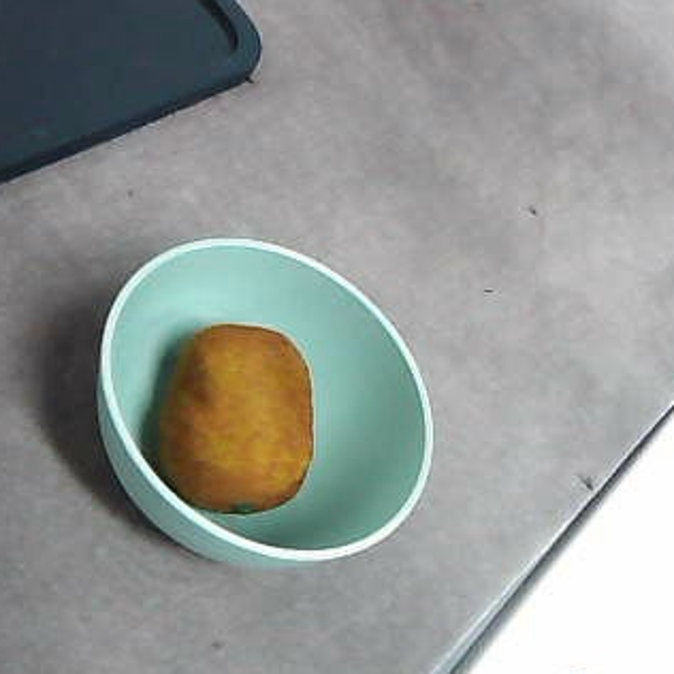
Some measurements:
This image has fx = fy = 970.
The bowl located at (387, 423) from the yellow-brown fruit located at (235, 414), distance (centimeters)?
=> Close to 6.6 centimeters.
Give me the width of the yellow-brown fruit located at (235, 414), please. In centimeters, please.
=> Around 5.4 centimeters, I'd say.
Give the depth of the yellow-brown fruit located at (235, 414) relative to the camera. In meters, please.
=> 0.324 meters from the camera.
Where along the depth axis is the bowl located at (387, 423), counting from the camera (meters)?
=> That's 0.365 meters.
